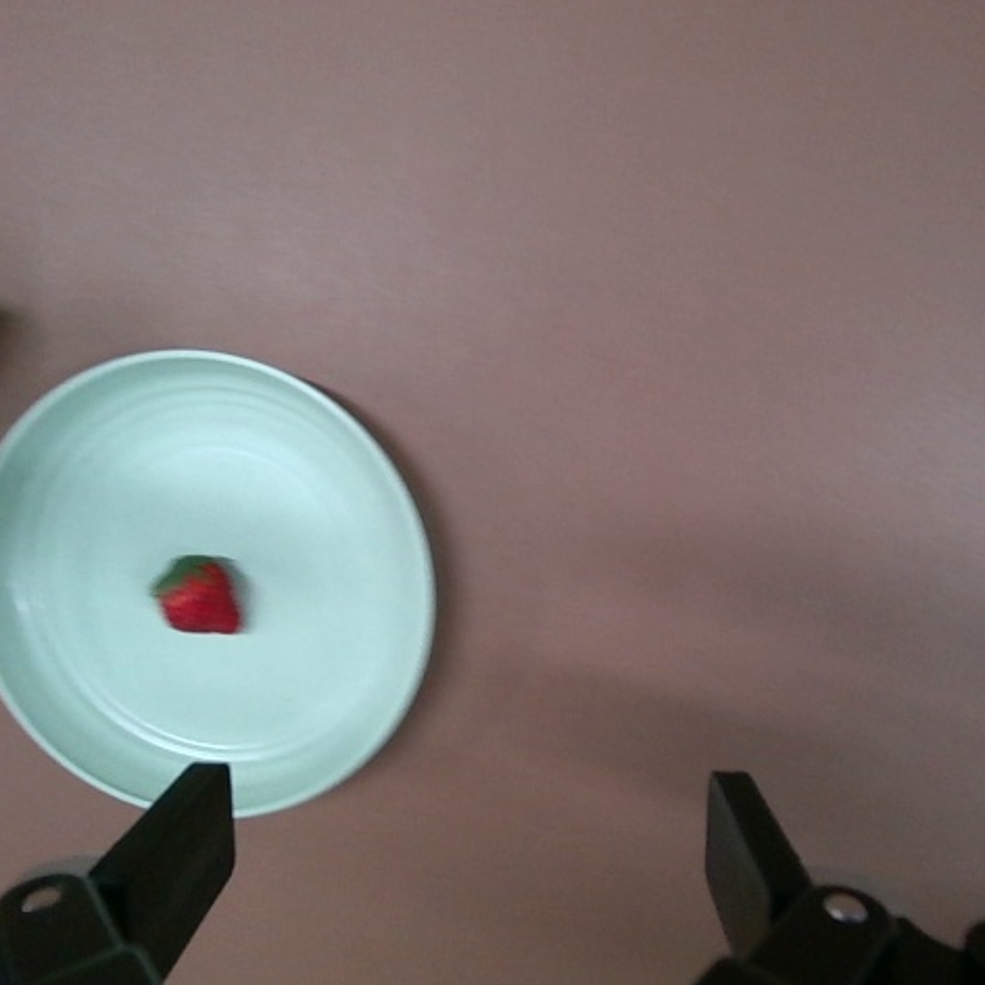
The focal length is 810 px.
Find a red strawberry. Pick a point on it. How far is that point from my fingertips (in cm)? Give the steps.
Where the fingertips would meet: at (471, 815), depth ≈ 16.4 cm
Red strawberry: at (197, 599), depth ≈ 32.8 cm
Forward = object depth − fingertip depth = 32.8 − 16.4 = 16.4 cm
Right of the fingertips ≈ -12.2 cm
Down from the fingertips ≈ -2.6 cm
Straight-line distance = √(forward² + right² + down²) = √(16.4² + (-12.2)² + (-2.6)²) = 20.6 cm
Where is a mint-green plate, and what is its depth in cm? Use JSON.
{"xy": [161, 458], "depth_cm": 34.9}
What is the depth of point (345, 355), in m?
0.34
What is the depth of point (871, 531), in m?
0.34
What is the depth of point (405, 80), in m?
0.33
